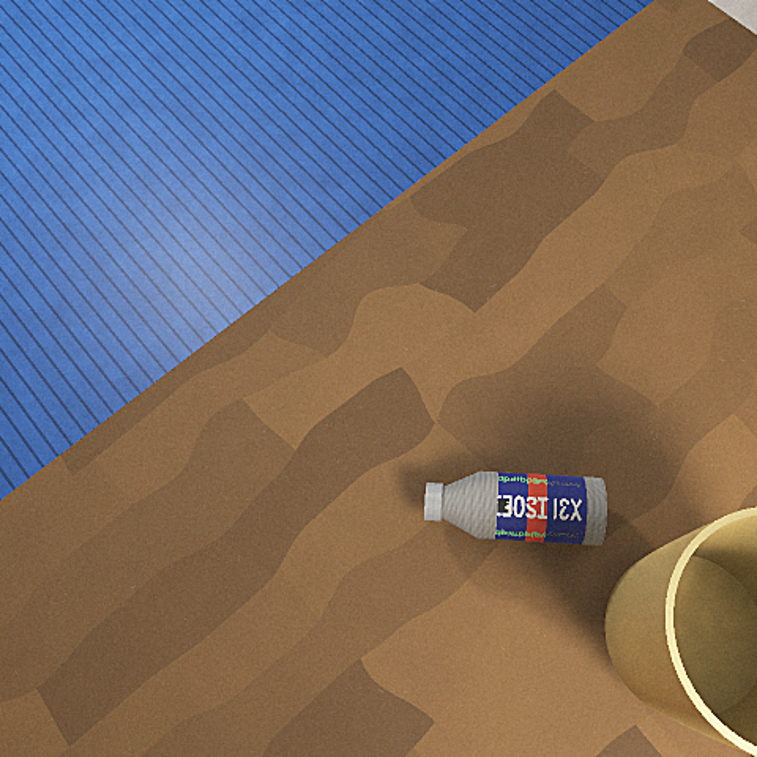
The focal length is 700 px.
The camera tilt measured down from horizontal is 69°.
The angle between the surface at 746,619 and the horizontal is 0°.
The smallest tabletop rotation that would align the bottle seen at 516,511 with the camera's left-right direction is 5°.
